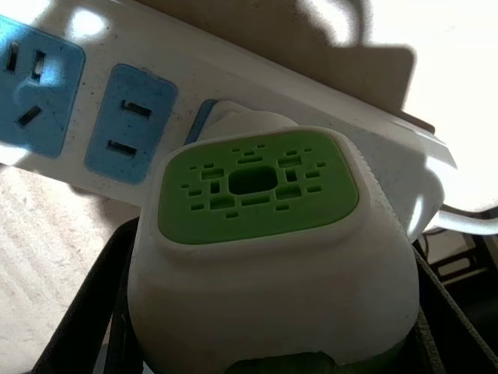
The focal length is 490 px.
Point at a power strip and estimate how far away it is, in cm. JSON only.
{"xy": [55, 80], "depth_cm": 13.3}
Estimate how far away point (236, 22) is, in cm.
15.1
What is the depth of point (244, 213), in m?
0.088
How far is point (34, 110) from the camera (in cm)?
13.8
